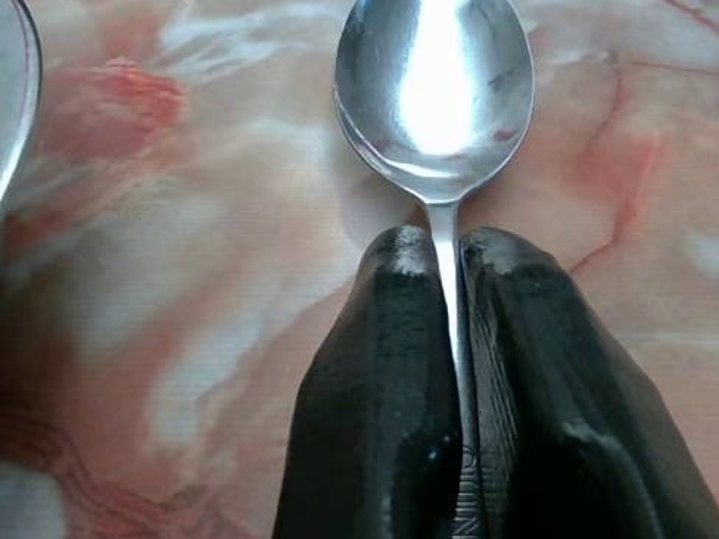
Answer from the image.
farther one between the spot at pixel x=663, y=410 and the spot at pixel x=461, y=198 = The spot at pixel x=461, y=198
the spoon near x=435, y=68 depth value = 127 millimetres
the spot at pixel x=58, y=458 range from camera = 89 millimetres
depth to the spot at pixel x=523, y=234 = 123 millimetres
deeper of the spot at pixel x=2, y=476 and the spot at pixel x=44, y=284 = The spot at pixel x=44, y=284
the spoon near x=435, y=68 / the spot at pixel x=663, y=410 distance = 87 millimetres
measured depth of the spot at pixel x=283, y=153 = 136 millimetres
